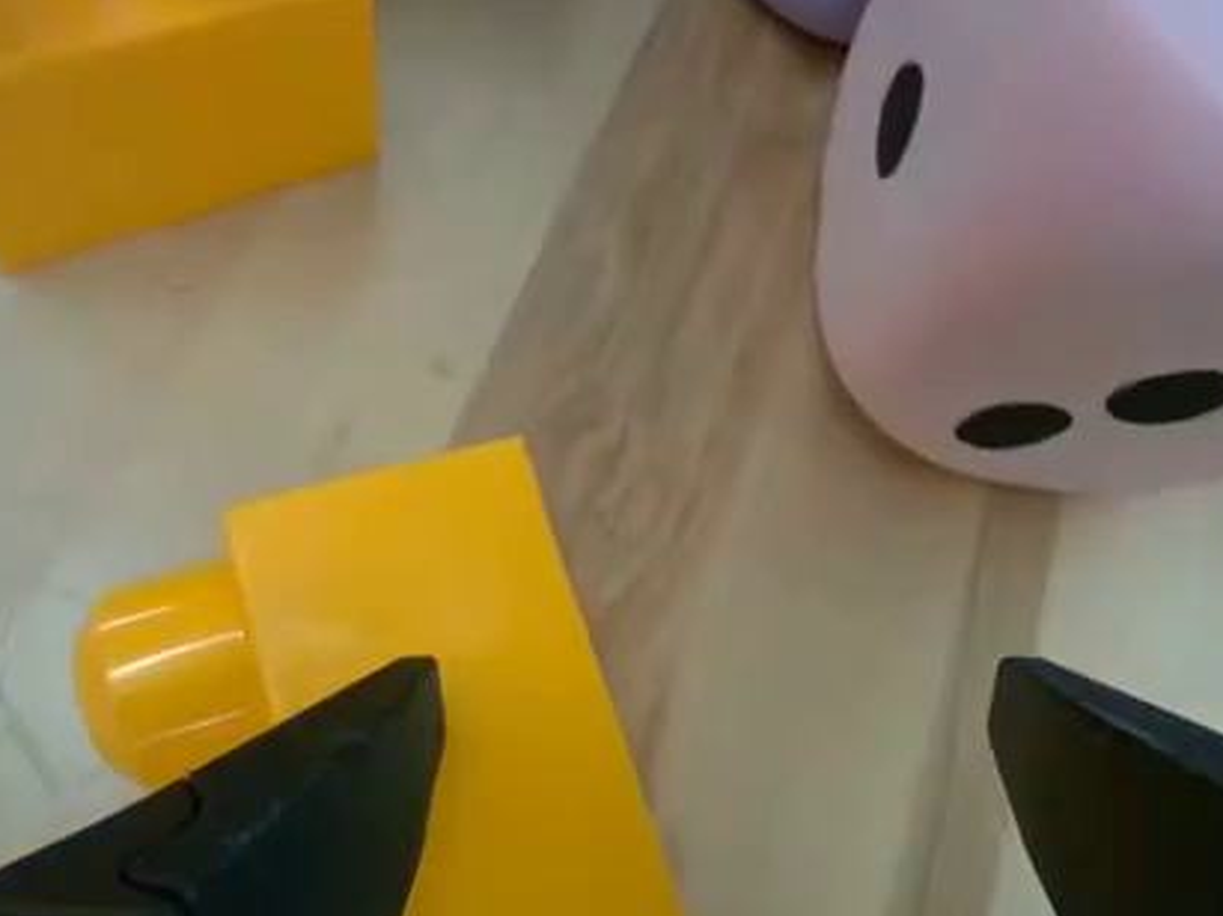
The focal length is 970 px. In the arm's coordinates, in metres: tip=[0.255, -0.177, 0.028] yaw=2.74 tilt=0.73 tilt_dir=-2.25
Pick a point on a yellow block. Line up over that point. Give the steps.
Yellow block: pixel (495, 739)
Spot straight below the gripper: (648, 746)
Error right in the image ≈ -0.027 m
Error up in the image ≈ -0.004 m
Image right, in the arm's axes = (cos(yaw), sin(yaw)) = (cos(2.74), sin(2.74)) = (-0.920, 0.391)
Image up, in the arm's axes = (-sin(yaw), cos(yaw)) = (-0.391, -0.920)
Move = error right × image right + error up × image up = -0.027 × (-0.920, 0.391) + (-0.004) × (-0.391, -0.920) = (0.026, -0.007) m
New position = tip + move = (0.255, -0.177) + (0.026, -0.007) = (0.281, -0.184) m
Length of the move = √(0.026² + (-0.007)²) = 0.027 m
Lined up already (within 0.02 m)? 0.027 ≥ 0.02, so no
